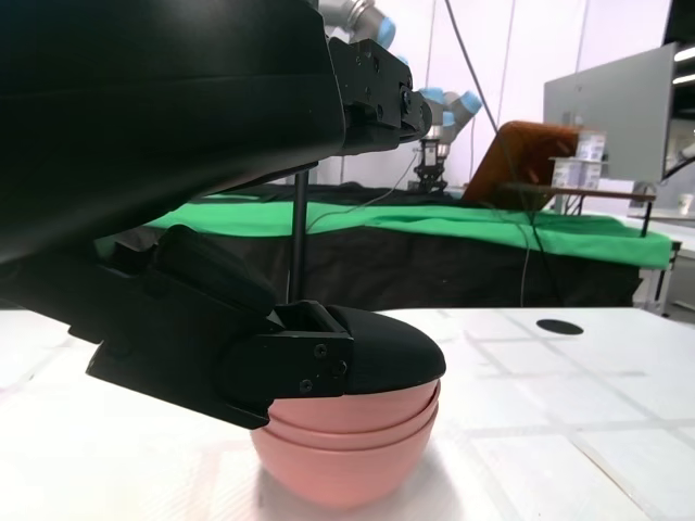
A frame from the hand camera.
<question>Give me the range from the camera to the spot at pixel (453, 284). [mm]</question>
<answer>Roughly 864mm.</answer>
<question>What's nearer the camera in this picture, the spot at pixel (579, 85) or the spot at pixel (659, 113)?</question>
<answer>The spot at pixel (659, 113).</answer>
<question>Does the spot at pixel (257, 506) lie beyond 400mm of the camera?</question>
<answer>No.</answer>
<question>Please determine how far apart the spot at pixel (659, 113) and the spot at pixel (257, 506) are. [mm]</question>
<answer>Roughly 1358mm.</answer>
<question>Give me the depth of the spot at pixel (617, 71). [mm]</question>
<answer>Roughly 1231mm.</answer>
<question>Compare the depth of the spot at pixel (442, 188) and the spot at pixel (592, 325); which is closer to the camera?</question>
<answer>The spot at pixel (592, 325).</answer>
